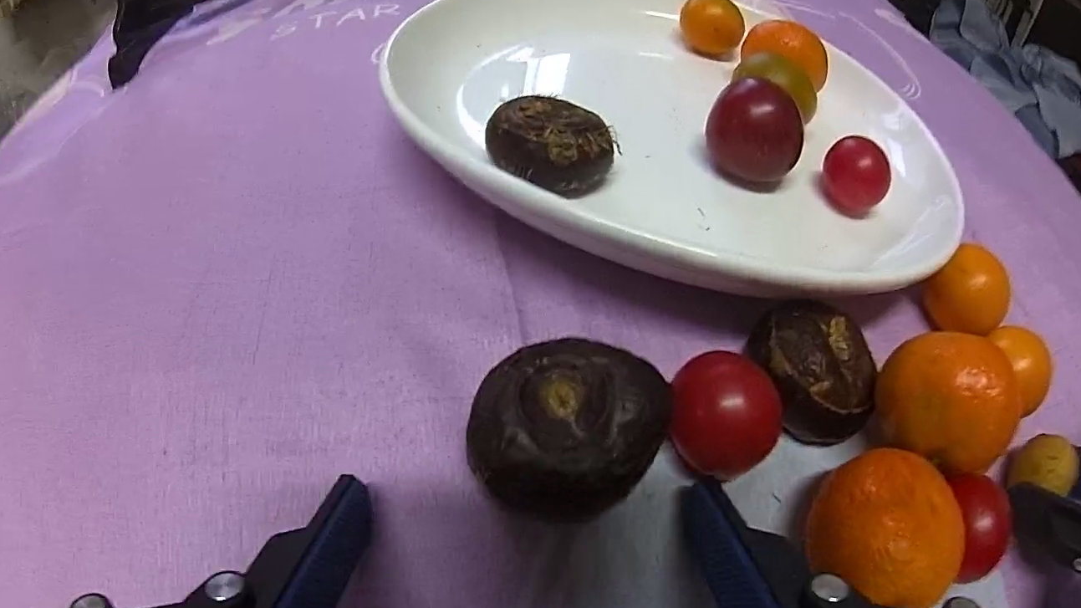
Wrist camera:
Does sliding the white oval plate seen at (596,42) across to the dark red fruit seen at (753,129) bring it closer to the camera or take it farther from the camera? closer
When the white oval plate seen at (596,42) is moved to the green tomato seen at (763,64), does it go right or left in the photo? right
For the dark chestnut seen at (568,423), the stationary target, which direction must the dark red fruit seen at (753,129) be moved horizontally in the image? left
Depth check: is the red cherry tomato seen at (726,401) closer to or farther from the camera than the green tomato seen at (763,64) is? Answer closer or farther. closer
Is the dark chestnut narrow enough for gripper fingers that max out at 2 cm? nope
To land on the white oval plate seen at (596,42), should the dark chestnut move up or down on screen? up
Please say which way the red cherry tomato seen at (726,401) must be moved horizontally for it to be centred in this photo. left
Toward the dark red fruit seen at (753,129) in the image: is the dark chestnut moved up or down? up
